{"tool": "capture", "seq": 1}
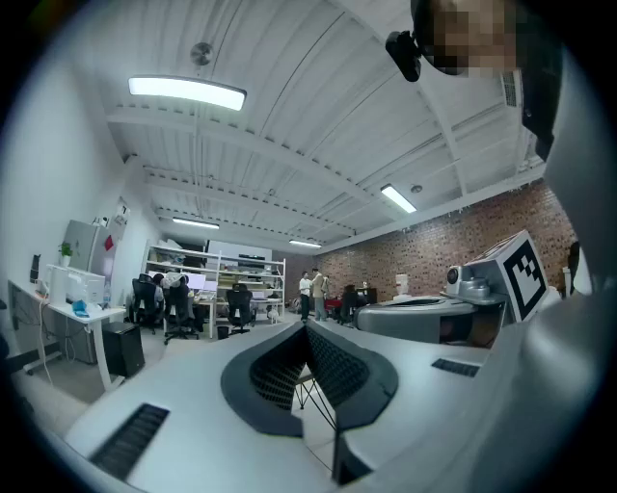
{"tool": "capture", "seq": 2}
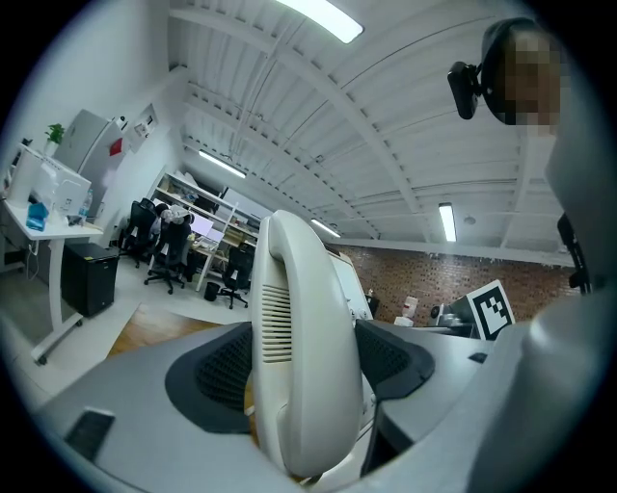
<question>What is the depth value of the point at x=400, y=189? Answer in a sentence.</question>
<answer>The point at x=400, y=189 sits 190 cm from the camera.</answer>
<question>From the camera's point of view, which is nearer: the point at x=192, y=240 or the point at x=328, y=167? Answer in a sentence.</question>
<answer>In this photo, of the point at x=192, y=240 and the point at x=328, y=167, the one closer to the camera is the point at x=192, y=240.</answer>
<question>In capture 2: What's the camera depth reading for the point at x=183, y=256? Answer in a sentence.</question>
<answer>The depth of the point at x=183, y=256 is 173 cm.</answer>
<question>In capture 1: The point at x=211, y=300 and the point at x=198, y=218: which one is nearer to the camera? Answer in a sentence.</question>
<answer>In the depth comparison of the point at x=211, y=300 and the point at x=198, y=218, the closer one is the point at x=211, y=300.</answer>
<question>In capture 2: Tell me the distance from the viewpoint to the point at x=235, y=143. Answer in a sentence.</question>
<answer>Looking through the camera, the point at x=235, y=143 is about 251 cm away.</answer>
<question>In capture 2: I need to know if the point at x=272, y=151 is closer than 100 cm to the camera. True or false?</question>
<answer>false</answer>
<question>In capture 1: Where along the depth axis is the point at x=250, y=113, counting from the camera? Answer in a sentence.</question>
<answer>Along the camera's viewing axis, the point at x=250, y=113 is 127 cm out.</answer>
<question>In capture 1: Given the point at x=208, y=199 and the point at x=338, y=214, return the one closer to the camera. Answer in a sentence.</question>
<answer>Checking the point at x=208, y=199 against the point at x=338, y=214, the one with less depth is the point at x=208, y=199.</answer>
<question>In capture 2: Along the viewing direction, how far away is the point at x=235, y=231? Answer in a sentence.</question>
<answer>The estimated depth of the point at x=235, y=231 from the camera is 335 cm.</answer>
